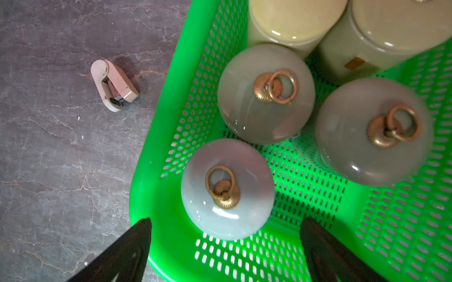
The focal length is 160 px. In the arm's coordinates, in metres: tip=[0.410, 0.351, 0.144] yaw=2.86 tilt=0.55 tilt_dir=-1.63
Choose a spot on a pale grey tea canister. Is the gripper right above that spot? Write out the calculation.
Pale grey tea canister: at (227, 190)
Going straight down, the gripper lands at: (229, 208)
Error right in the picture ~ -0.002 m
Error up in the picture ~ 0.014 m
Picture right, in the arm's axes = (cos(yaw), sin(yaw)) = (cos(2.86), sin(2.86)) = (-0.961, 0.278)
Picture up, in the arm's axes = (-sin(yaw), cos(yaw)) = (-0.278, -0.961)
Move = error right * picture right + error up * picture up = -0.002 * (-0.961, 0.278) + 0.014 * (-0.278, -0.961) = (-0.002, -0.014) m
Goal = tip + move = (0.410, 0.351) + (-0.002, -0.014) = (0.408, 0.337) m
Distance to move = sqrt((-0.002)**2 + (-0.014)**2) = 0.014 m
Lined up (within 0.02 m)? 0.014 < 0.02, so yes
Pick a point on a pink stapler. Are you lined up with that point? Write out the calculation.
Pink stapler: at (113, 85)
Going straight down, the gripper lands at: (229, 208)
Error right in the picture ~ -0.177 m
Error up in the picture ~ 0.129 m
Picture right, in the arm's axes = (cos(yaw), sin(yaw)) = (cos(2.86), sin(2.86)) = (-0.961, 0.278)
Picture up, in the arm's axes = (-sin(yaw), cos(yaw)) = (-0.278, -0.961)
Move = error right * picture right + error up * picture up = -0.177 * (-0.961, 0.278) + 0.129 * (-0.278, -0.961) = (0.134, -0.173) m
Goal = tip + move = (0.410, 0.351) + (0.134, -0.173) = (0.544, 0.178) m
Distance to move = sqrt(0.134**2 + (-0.173)**2) = 0.219 m
Lined up (within 0.02 m)? 0.219 >= 0.02, so no
